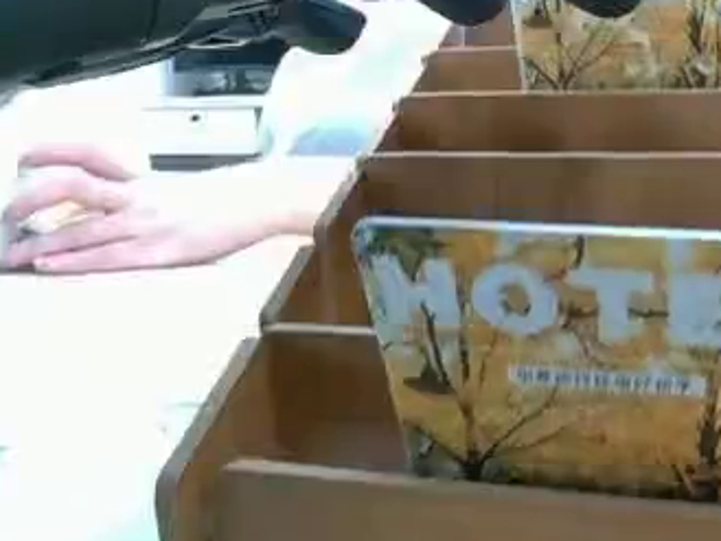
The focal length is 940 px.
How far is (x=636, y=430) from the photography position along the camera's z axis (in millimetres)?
109

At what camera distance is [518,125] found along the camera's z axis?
0.654 feet

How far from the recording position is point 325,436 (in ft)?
0.516

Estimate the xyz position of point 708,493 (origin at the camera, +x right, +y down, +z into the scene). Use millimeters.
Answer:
(43, 27, 111)

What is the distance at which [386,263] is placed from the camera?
0.108 meters

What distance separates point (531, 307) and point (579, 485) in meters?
0.029

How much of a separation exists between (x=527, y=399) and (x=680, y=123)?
100mm

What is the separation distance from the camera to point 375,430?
0.154m

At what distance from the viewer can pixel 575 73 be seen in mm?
208

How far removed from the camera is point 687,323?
98 millimetres

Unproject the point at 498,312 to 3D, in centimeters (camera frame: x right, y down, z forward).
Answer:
(1.6, 0.5, 10.6)

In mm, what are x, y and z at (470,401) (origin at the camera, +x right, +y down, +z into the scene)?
(14, 16, 116)

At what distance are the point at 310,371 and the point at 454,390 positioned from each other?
4.4cm

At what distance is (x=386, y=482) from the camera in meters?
0.125

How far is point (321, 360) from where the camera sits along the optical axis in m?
0.155
